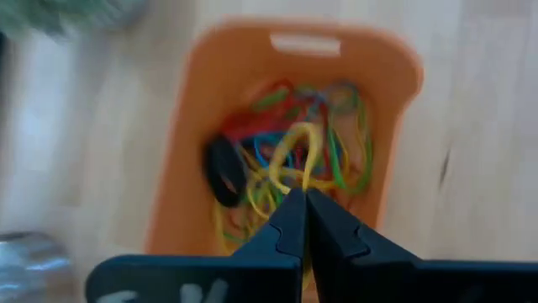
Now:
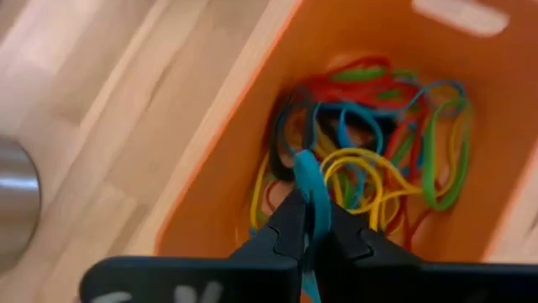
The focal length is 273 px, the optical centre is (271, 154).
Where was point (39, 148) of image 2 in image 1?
[58, 231]
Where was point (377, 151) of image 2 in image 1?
[292, 164]
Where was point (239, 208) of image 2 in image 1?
[210, 235]
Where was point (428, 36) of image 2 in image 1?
[301, 61]
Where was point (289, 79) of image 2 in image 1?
[206, 131]
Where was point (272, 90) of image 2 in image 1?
[192, 148]
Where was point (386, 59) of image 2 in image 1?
[286, 79]
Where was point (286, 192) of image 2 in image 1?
[242, 211]
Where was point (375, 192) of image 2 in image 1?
hidden
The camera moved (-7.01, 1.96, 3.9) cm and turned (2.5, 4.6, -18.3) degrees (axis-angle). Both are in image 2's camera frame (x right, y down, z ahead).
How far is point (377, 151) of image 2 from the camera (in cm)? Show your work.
Same point in image 1: (292, 164)
Lens distortion: small
With the camera's turn undone = (292, 164) rotated by (-2.5, -4.6, 18.3) degrees = (264, 178)
Parallax in x = 264 - 377 = -113 px
Pixels from centre = 264 - 271 = -7 px
Depth = (focal length · move right - pixels from centre · move ahead) / parallax = (273 · (-7.01) - (-7) · 3.9) / (-113) = (-1913.73 - (-27.3)) / (-113) = -1886.43 / (-113) = 16.7 cm
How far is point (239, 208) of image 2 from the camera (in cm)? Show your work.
Same point in image 1: (210, 235)
Lens distortion: small
With the camera's turn undone = (210, 235) rotated by (-2.5, -4.6, 18.3) degrees = (161, 222)
Parallax in x = 161 - 239 = -78 px
Pixels from centre = 161 - 271 = -110 px
Depth = (focal length · move right - pixels from centre · move ahead) / parallax = (273 · (-7.01) - (-110) · 3.9) / (-78) = (-1913.73 - (-429)) / (-78) = -1484.73 / (-78) = 19.0 cm
